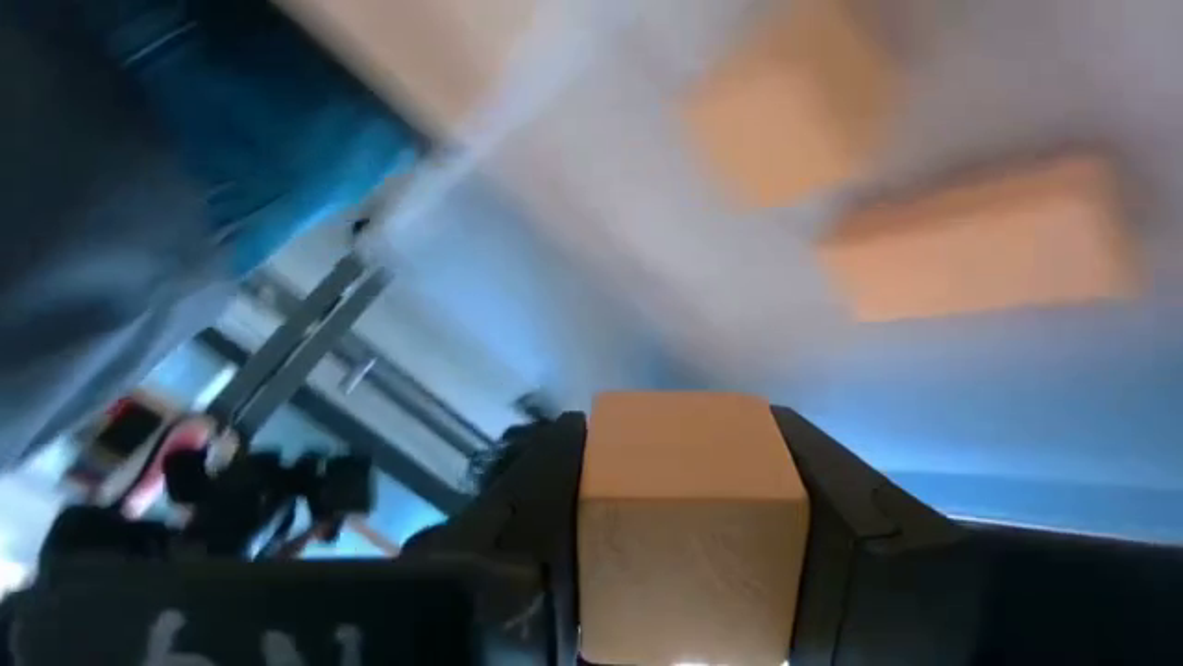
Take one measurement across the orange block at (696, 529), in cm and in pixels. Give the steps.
Real span ≈ 2.8 cm
Edges: (577, 529), (808, 529)
Span in the image = 808 - 577 = 231 px
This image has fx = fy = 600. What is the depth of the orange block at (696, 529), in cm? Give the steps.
Depth = focal length * real span / span in the image = 600 * 2.8 / 231 = 7.3 cm
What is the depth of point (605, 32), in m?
0.159
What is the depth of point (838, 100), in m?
0.130
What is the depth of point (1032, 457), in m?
0.194
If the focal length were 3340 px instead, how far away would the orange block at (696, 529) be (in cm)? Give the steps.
Depth = focal length * real span / span in the image = 3340 * 2.8 / 231 = 40.5 cm
